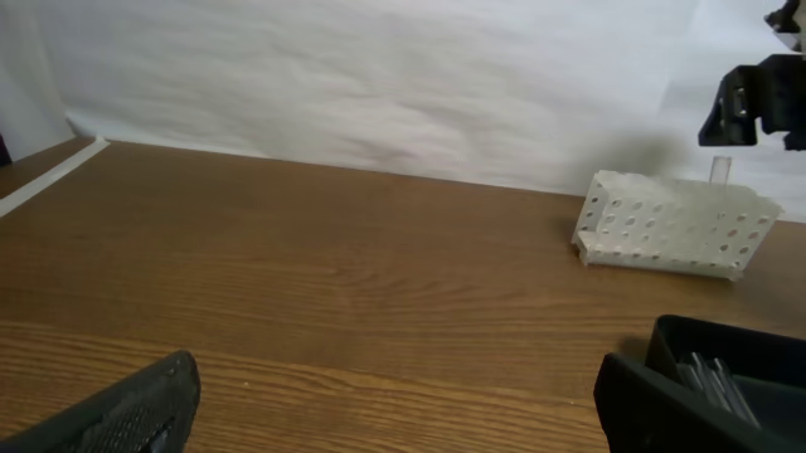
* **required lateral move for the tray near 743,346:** right
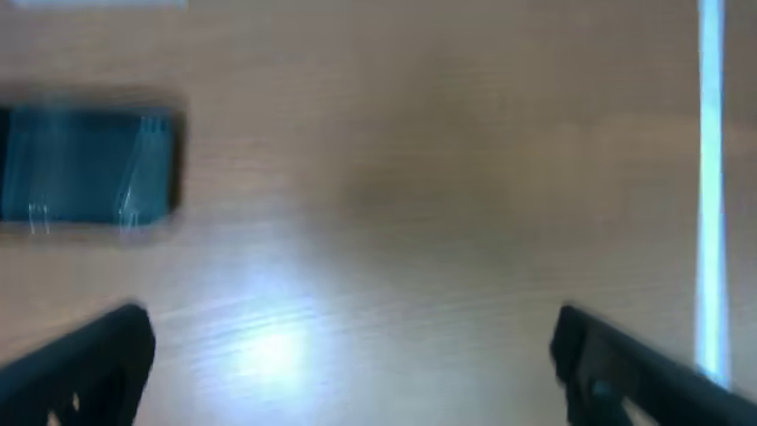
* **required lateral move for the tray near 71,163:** left
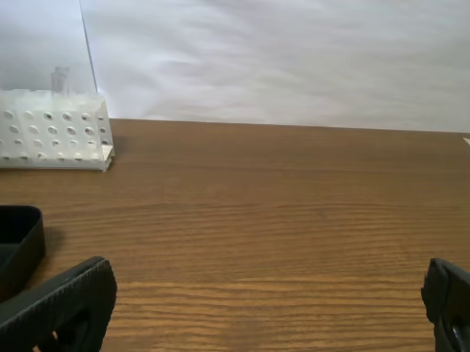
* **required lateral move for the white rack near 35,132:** left
